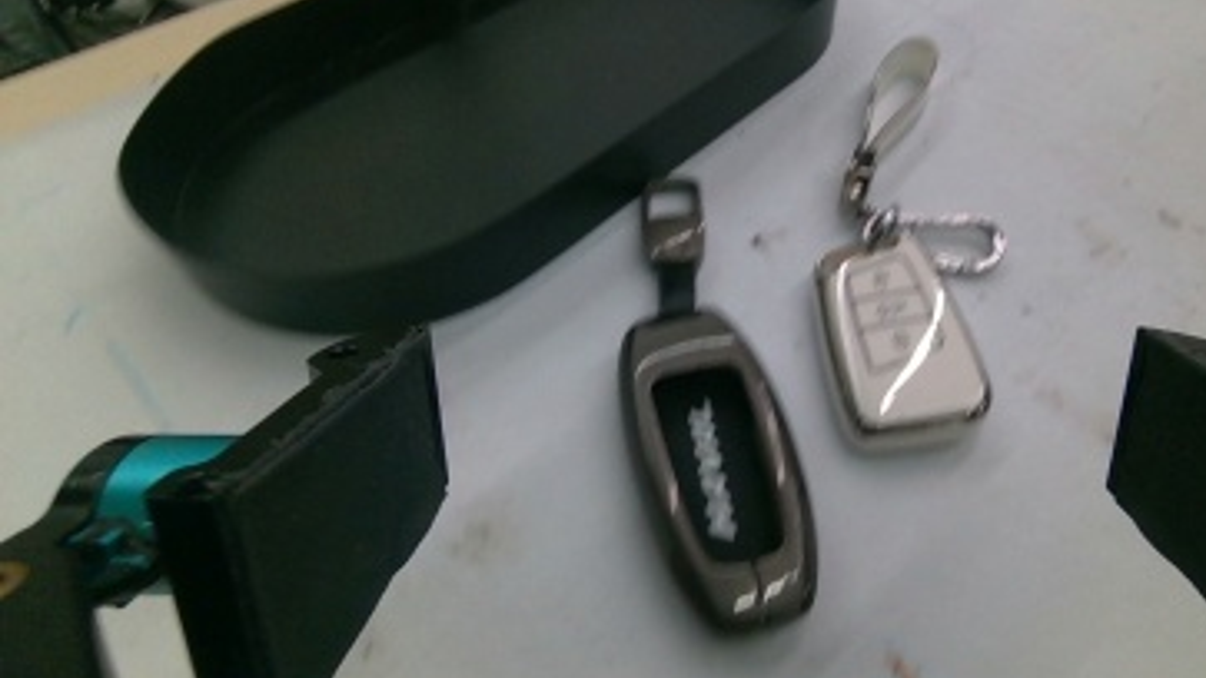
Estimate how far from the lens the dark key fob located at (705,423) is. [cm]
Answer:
Its depth is about 18.7 centimetres.
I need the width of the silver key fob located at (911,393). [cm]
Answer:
It measures about 4.0 centimetres.
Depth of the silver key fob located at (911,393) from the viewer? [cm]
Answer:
Looks like 19.1 centimetres.
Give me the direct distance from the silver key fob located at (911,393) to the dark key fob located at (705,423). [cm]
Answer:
Looks like 5.5 centimetres.
